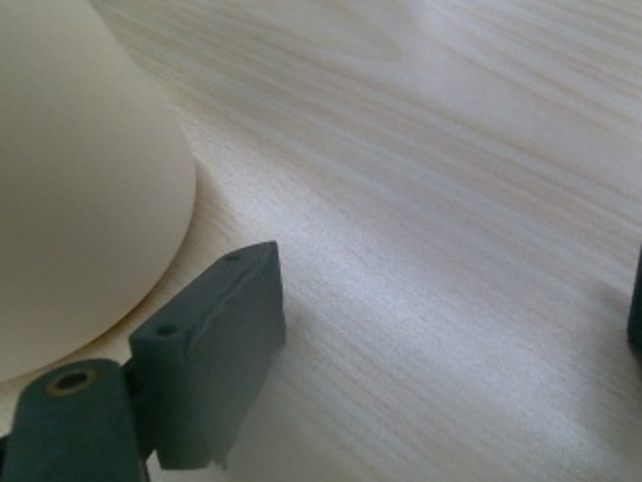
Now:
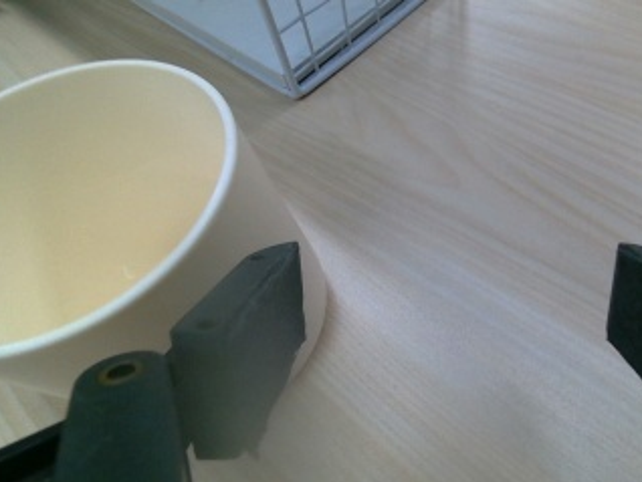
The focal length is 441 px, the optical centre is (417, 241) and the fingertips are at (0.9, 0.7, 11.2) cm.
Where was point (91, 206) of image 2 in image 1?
out of view
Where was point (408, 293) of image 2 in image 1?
[326, 190]
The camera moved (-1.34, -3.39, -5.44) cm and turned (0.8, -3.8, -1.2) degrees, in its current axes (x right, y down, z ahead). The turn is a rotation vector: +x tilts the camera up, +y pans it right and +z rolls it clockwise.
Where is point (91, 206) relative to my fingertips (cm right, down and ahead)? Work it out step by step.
In image 1: out of view, so can't triangulate
Depth by eye ≈ 14.6 cm
Right of the camera = (x - centre x) * depth / focal length = (91 - 417) * 14.6 / 441 = -10.8 cm
Down from the camera = (y - centre y) * depth / focal length = (206 - 241) * 14.6 / 441 = -1.2 cm
From the fingertips = (right, down, depth) - fingertips = (-10.8, -1.2, 14.6) - (0.9, 0.7, 11.2) = (-11.7, -1.9, 3.4) cm
Would closing now pinch that exact spot? no
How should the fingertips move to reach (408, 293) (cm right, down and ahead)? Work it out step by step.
In image 1: (326, 190)
Lens distortion: small
Corrected for the turn = (326, 190) rotated by (-0.8, 3.8, 1.2) degrees = (357, 195)
Parallax in y = 195 - 293 = -98 px
Pixels from centre = 195 - 241 = -46 px
Depth = (focal length * move down - pixels from centre * move ahead) / parallax = (441 * (-3.39) - (-46) * (-5.44)) / (-98) = (-1494.99 - 250.24) / (-98) = -1745.23 / (-98) = 17.8 cm
Right of the camera = (x - centre x) * depth / focal length = (408 - 417) * 17.8 / 441 = -0.4 cm
Down from the camera = (y - centre y) * depth / focal length = (293 - 241) * 17.8 / 441 = 2.1 cm
From the fingertips = (right, down, depth) - fingertips = (-0.4, 2.1, 17.8) - (0.9, 0.7, 11.2) = (-1.3, 1.4, 6.6) cm
Would closing now pinch that exact spot? no
